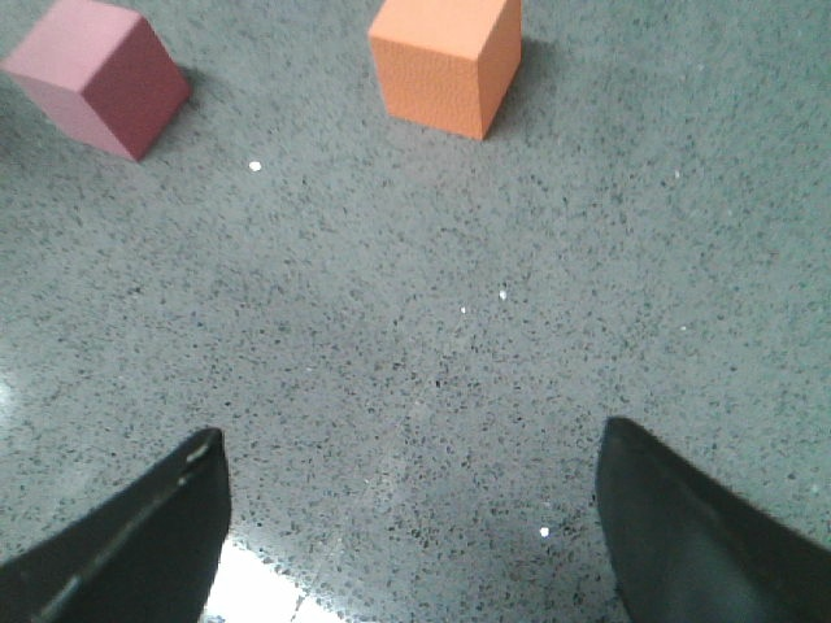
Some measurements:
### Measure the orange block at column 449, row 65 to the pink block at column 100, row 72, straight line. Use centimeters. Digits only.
18.6

